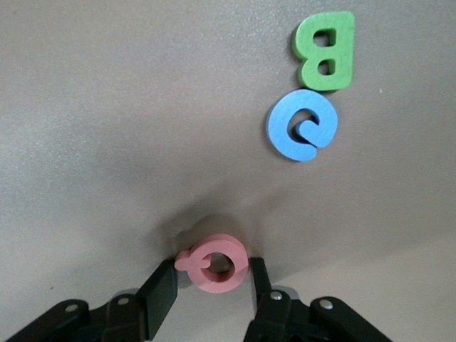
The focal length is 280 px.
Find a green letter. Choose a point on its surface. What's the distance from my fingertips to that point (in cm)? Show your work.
Where the fingertips would meet: pixel (211, 272), depth ≈ 16.4 cm
Green letter: pixel (336, 24), depth ≈ 11.3 cm
Forward = object depth - fingertip depth = 11.3 - 16.4 = -5.1 cm
Right of the fingertips ≈ 5.5 cm
Down from the fingertips ≈ -12.1 cm
Total distance = sqrt(forward^2 + right^2 + down^2) = sqrt((-5.1)^2 + 5.5^2 + (-12.1)^2) = 14.2 cm
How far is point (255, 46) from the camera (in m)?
0.122
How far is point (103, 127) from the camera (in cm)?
12.9
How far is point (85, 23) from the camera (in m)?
0.117
